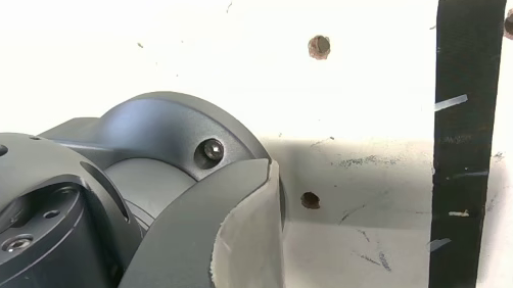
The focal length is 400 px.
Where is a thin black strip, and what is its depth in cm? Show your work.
Location: (465, 159)
Opposite edges: (433, 157), (489, 162)
Size in pixels = sqrt((489 - 433)^2 + (162 - 157)^2) = 56 px
Real size: about 2.0 cm
Depth = focal length * real size / size in pixels = 400 * 2.0 / 56 = 14.3 cm
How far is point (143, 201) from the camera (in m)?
0.147
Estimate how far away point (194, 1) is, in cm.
15.5
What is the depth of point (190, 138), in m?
0.169
